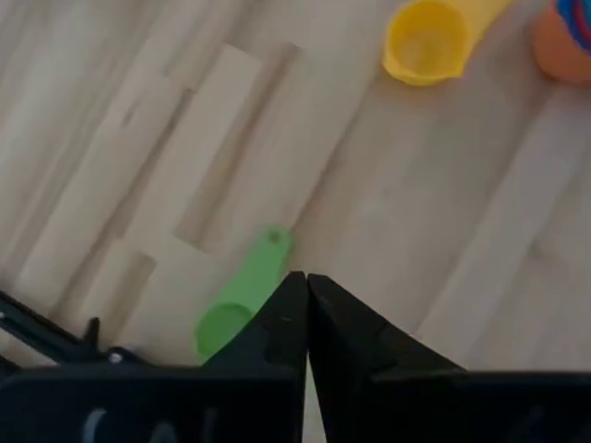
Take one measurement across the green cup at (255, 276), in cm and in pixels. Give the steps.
True span ≈ 12.7 cm
Edges: (199, 355), (288, 232)
Apparent span = √((288 − 199)² + (355 − 232)²) = 152 px
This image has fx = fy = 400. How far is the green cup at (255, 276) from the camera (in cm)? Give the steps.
Depth = focal length × true span ÷ apparent span = 400 × 12.7 ÷ 152 = 33.4 cm
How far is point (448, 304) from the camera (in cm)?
34.2
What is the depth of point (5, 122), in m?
0.382
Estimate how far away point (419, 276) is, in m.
0.344
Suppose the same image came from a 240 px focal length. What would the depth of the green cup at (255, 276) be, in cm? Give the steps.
Depth = focal length × true span ÷ apparent span = 240 × 12.7 ÷ 152 = 20.1 cm
